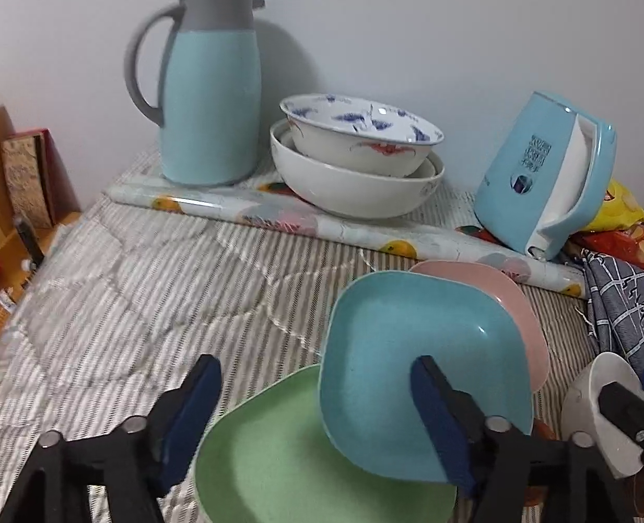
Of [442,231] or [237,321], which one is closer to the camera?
[237,321]

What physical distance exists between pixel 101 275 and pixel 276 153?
209 mm

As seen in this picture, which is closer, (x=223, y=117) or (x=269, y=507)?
(x=269, y=507)

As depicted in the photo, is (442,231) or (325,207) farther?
(442,231)

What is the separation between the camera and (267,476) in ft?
0.549

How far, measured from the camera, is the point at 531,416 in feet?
0.500

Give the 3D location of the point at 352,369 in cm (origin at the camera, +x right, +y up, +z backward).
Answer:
(2.0, -7.0, -19.8)

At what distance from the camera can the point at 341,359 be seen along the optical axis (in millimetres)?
196

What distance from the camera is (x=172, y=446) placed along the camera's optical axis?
0.210 feet

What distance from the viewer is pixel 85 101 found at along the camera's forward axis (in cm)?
39.5

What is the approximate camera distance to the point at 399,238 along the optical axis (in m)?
0.312

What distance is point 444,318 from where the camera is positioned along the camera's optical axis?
22.0 cm

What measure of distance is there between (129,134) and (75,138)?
0.457 feet

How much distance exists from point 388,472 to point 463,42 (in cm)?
46.7

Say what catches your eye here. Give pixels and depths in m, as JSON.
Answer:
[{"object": "striped bed cover", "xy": [113, 306], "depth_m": 0.235}, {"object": "pink plate", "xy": [515, 300], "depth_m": 0.278}, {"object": "green plate", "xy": [311, 499], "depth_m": 0.161}, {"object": "blue plate", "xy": [391, 349], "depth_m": 0.211}]

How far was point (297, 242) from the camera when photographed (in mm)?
320

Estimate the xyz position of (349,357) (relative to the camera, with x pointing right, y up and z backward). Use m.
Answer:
(0.018, -0.062, -0.202)

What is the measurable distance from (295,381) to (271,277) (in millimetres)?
110
